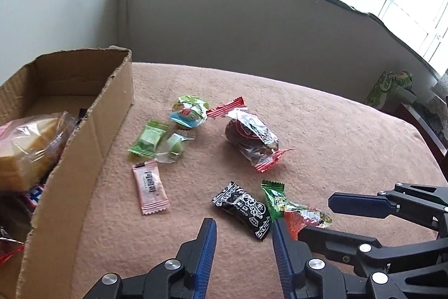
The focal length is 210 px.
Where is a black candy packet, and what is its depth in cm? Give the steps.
Pixel: (234, 200)
Opposite edges: (237, 219), (254, 198)
Size in the image = √((254 − 237)² + (219 − 198)²) = 27 px
Actual size ≈ 2.2 cm
Depth = focal length × actual size ÷ size in the image = 210 × 2.2 ÷ 27 = 17.1 cm
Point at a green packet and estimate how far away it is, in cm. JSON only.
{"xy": [145, 146], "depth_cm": 17.9}
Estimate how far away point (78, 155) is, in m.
0.107
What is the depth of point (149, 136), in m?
0.185
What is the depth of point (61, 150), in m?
0.127
